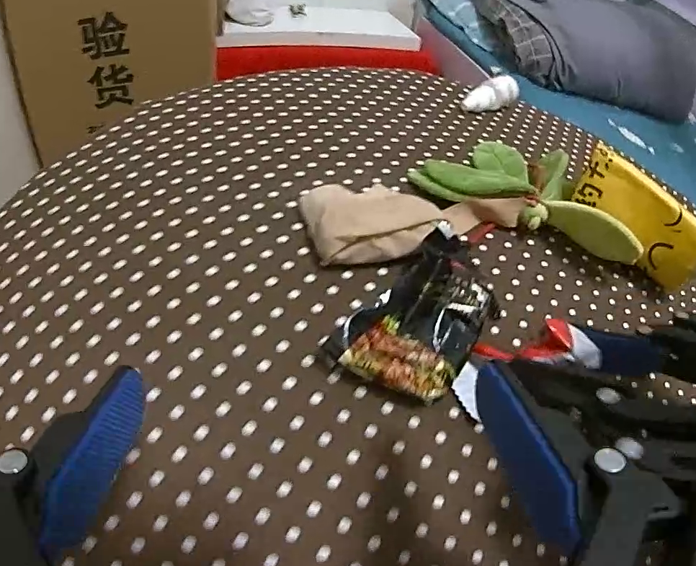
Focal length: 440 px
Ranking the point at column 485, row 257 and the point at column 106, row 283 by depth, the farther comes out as the point at column 485, row 257.
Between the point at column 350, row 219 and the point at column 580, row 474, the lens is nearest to the point at column 580, row 474.
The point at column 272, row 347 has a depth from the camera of 17.5 centimeters.
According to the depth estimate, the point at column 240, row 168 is 24.1 centimeters from the camera.
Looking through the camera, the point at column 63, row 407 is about 13.9 centimeters away.
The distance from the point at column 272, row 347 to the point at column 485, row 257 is 12.2 centimeters.
